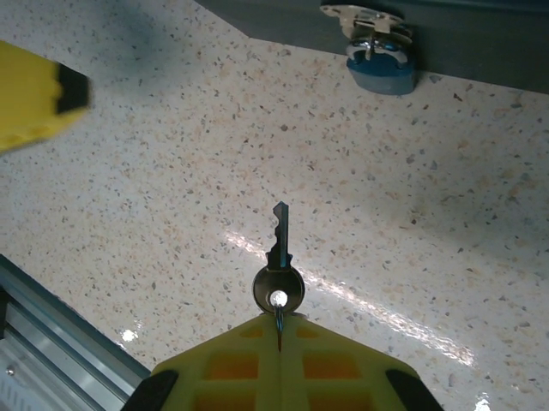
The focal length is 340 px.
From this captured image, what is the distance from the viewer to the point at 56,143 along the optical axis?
25.4 cm

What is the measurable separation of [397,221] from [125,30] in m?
0.20

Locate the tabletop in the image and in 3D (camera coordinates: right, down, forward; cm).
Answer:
(172, 171), at (-6.3, -2.3, 20.6)

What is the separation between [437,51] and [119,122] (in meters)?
0.19

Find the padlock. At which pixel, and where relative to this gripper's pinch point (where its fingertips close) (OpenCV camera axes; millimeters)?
[379,64], offset (36, -87, 28)

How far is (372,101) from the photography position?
0.15 m

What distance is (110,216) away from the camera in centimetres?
23.6

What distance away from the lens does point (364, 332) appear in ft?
0.54

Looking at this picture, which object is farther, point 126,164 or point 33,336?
point 33,336

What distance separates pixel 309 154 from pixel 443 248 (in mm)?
75

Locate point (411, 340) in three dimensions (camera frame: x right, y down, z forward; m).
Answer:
(0.063, 0.061, 0.156)

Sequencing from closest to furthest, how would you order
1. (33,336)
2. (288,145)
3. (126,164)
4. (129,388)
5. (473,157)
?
(473,157) → (288,145) → (126,164) → (129,388) → (33,336)

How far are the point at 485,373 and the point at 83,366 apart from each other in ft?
0.93

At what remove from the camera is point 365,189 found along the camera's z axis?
0.515 ft

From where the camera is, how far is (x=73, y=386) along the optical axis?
281 millimetres

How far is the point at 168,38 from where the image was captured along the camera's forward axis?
19.6 cm

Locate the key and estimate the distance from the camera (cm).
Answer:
(279,258), 9.2 cm

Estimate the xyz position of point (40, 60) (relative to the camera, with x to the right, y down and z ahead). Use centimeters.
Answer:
(-10.2, -6.5, 14.4)

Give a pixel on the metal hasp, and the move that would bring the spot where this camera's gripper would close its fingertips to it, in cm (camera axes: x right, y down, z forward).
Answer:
(364,15), offset (2.2, -8.6, -0.5)

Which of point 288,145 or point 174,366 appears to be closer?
point 174,366

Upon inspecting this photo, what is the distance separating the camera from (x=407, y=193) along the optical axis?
149 mm
